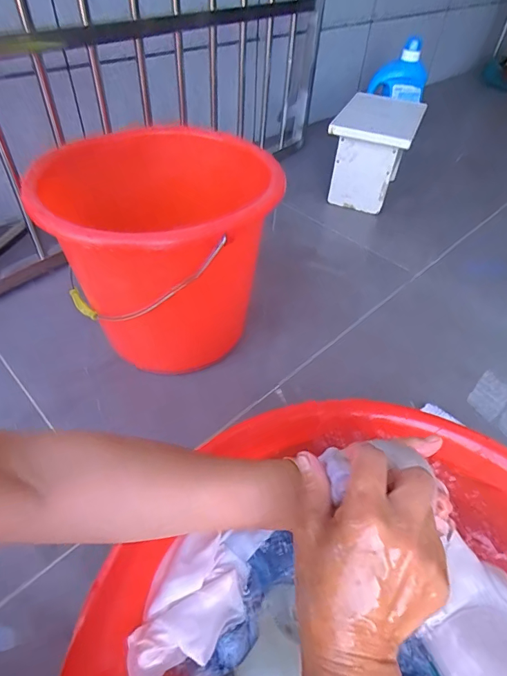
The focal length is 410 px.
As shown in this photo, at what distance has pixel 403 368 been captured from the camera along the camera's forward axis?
2.513ft

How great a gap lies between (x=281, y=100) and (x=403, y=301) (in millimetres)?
826

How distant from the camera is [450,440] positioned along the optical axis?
0.481 meters

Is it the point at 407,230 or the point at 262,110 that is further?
the point at 262,110

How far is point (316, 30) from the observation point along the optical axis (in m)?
1.228

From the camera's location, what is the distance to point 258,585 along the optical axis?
15.18 inches

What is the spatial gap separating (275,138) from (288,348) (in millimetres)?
919

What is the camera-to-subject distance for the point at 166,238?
465 millimetres

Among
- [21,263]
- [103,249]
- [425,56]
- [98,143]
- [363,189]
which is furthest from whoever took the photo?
[425,56]

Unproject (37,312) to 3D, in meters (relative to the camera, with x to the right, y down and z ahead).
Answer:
(-0.415, -0.050, 0.789)

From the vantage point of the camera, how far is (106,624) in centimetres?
34.5

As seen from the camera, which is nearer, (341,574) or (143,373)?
(341,574)

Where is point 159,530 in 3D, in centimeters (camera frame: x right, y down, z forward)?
(-7.0, 14.2, 30.3)

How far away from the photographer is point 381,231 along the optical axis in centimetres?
113.3

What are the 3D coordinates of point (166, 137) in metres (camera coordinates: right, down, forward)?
(-0.142, -0.327, 0.671)

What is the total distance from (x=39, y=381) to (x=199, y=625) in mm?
483

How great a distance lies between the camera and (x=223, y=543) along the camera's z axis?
407 millimetres

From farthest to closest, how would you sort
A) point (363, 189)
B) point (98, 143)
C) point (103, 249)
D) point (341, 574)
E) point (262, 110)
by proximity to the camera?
point (262, 110) → point (363, 189) → point (98, 143) → point (103, 249) → point (341, 574)

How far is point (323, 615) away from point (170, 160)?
696 mm

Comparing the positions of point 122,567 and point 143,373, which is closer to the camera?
point 122,567

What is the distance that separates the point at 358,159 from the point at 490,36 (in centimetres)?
187.0

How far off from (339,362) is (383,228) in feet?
1.830

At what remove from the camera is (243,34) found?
1060mm
